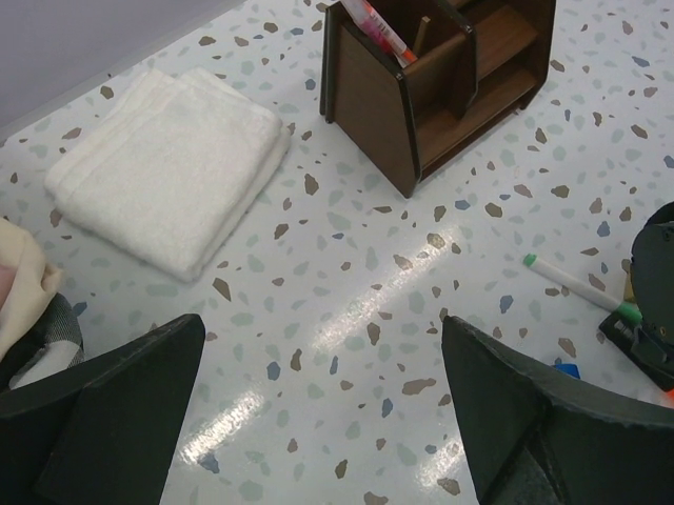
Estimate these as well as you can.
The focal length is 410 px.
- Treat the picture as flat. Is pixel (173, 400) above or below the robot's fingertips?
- Below.
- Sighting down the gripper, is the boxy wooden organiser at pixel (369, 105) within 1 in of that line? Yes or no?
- No.
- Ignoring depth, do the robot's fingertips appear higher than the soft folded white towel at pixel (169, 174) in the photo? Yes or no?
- No.
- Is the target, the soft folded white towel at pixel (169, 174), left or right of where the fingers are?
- Left.
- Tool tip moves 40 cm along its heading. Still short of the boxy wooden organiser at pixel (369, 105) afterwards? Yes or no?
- No.
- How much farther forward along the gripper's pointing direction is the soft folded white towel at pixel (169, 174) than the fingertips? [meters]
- About 0.238 m.
